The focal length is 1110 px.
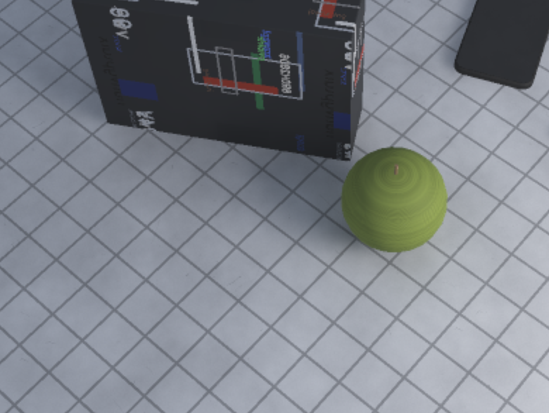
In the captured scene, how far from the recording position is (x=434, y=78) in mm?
947

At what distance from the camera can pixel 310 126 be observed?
2.872ft

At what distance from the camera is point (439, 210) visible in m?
0.819

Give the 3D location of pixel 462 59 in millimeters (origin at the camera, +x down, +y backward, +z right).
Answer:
(-125, -945, 161)

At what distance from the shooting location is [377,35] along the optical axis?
97.4 centimetres

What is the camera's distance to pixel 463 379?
0.805 m

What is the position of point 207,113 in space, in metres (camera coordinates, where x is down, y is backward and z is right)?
(-0.075, -0.892, -0.054)

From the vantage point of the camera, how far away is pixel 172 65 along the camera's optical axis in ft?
2.780

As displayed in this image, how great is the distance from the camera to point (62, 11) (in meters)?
1.007

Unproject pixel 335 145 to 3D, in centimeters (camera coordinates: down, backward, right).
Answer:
(-4.9, -89.1, 4.9)

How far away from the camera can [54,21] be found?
3.285ft

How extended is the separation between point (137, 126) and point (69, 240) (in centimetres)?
11.6

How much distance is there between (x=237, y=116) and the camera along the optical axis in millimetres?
886

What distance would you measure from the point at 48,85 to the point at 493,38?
0.387m
